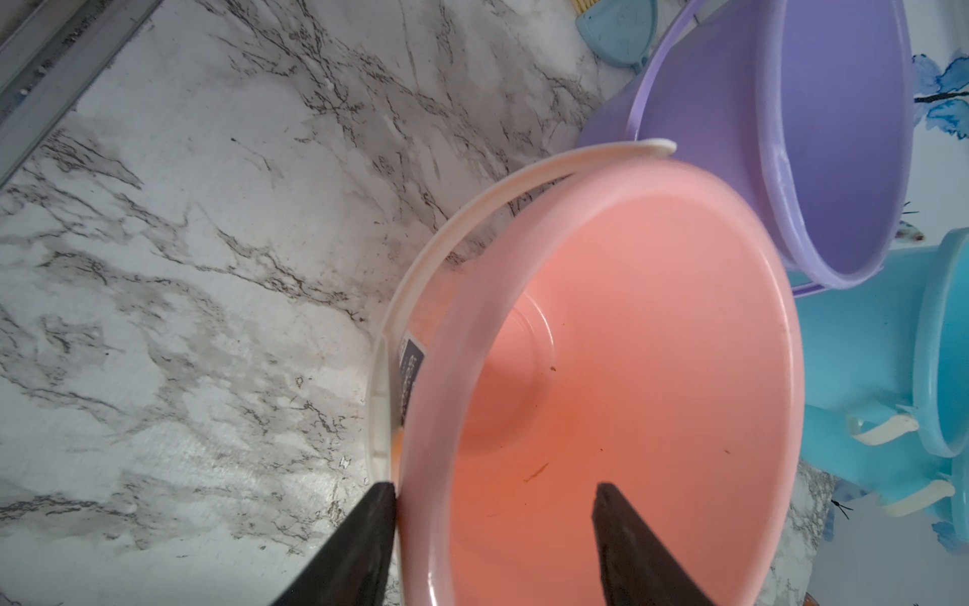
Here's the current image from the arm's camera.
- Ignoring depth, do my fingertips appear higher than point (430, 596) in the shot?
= yes
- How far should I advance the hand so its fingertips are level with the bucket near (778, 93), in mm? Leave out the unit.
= 127
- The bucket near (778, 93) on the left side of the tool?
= no
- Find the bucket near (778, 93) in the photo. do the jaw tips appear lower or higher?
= lower
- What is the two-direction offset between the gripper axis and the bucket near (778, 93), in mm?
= 139 to the right, 101 up
